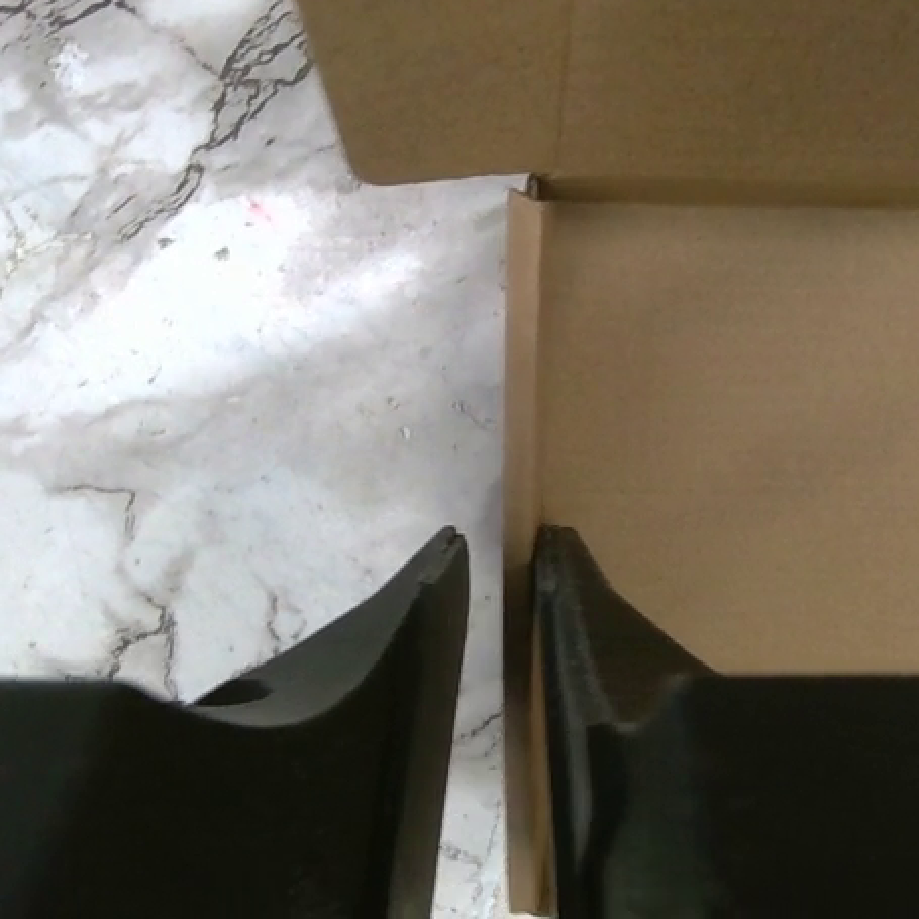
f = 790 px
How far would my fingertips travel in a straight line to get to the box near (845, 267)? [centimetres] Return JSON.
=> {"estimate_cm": 8.0}
